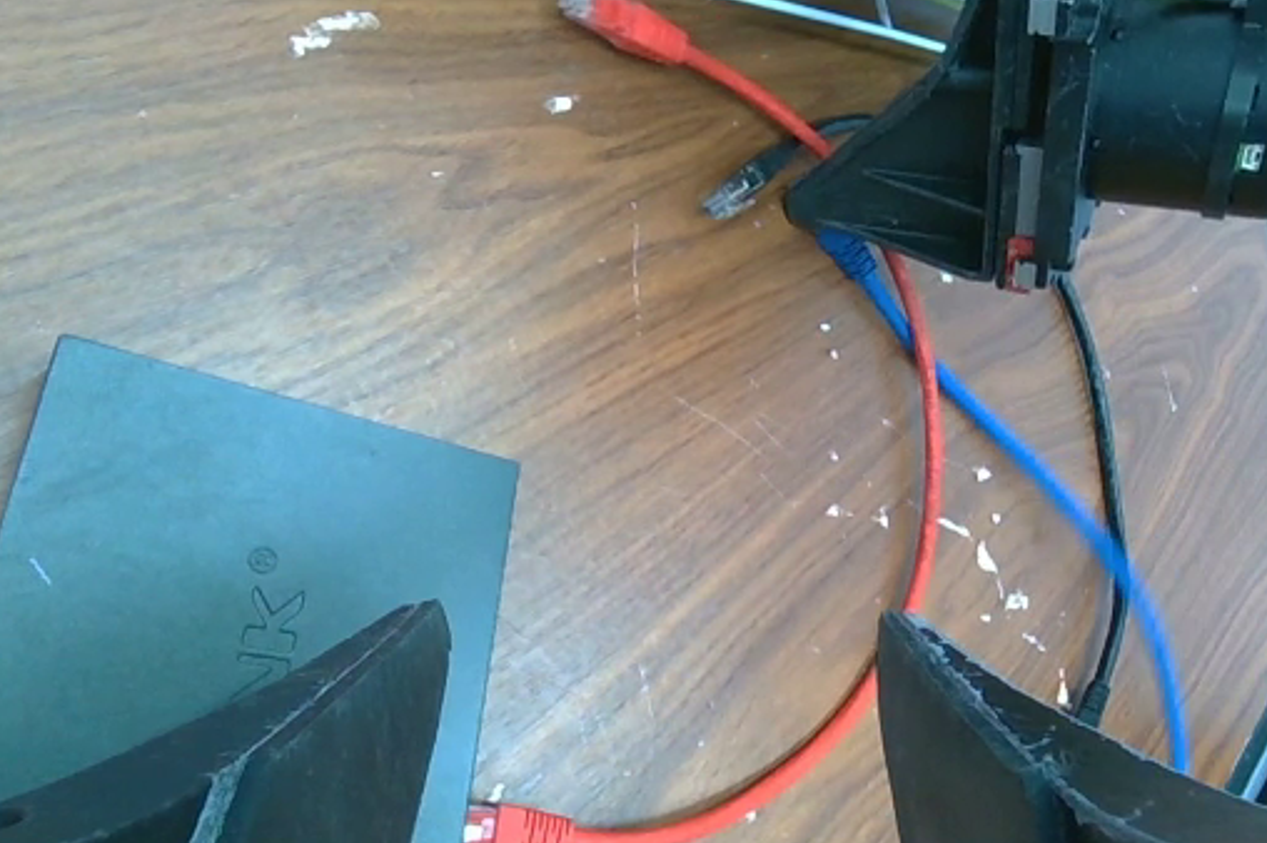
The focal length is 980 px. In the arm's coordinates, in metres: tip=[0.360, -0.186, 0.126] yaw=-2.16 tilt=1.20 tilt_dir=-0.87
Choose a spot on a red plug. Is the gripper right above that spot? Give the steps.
Red plug: at (622, 21)
Spot straight below the gripper: (400, 667)
Offset right in the image ≈ 0.046 m
Offset up in the image ≈ 0.199 m
Image right, in the arm's axes = (cos(yaw), sin(yaw)) = (cos(-2.16), sin(-2.16)) = (-0.556, -0.831)
Image up, in the arm's axes = (-sin(yaw), cos(yaw)) = (0.831, -0.556)
Move = offset right × image right + offset up × image up = 0.046 × (-0.556, -0.831) + 0.199 × (0.831, -0.556) = (0.140, -0.149) m
Goal = tip + move = (0.360, -0.186) + (0.140, -0.149) = (0.500, -0.335) m
Distance to move = √(0.140² + (-0.149)²) = 0.204 m
Lined up (within 0.02 m)? 0.204 ≥ 0.02, so no
